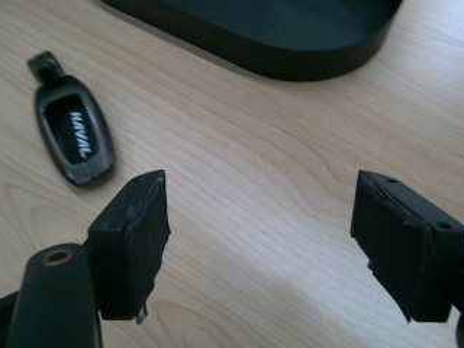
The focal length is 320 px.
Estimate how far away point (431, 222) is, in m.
0.069
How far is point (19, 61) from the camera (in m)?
0.255
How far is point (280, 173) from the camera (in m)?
0.200
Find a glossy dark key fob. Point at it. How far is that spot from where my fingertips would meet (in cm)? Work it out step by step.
Where the fingertips would meet: pixel (257, 192), depth ≈ 11.2 cm
Glossy dark key fob: pixel (70, 116), depth ≈ 20.6 cm
Ahead = object depth − fingertip depth = 20.6 − 11.2 = 9.4 cm
Right of the fingertips ≈ -11.6 cm
Down from the fingertips ≈ -4.4 cm
Total distance = √(ahead² + right² + down²) = √(9.4² + (-11.6)² + (-4.4)²) = 15.6 cm
